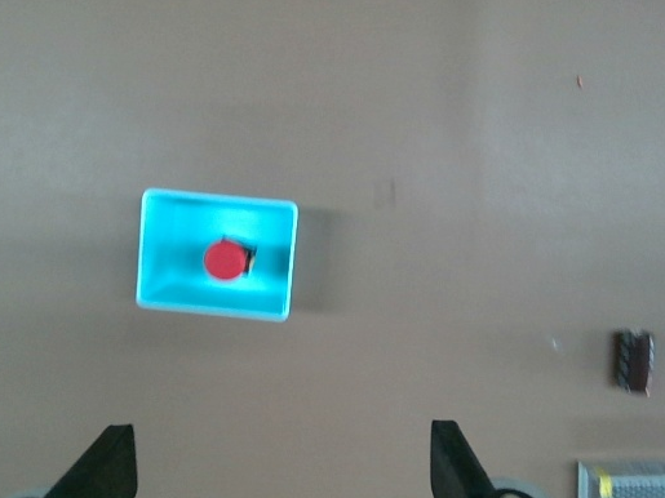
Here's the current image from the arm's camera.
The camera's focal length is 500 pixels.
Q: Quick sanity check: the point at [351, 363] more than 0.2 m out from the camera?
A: Yes
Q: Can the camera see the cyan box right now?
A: Yes
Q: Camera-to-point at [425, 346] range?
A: 0.538 m
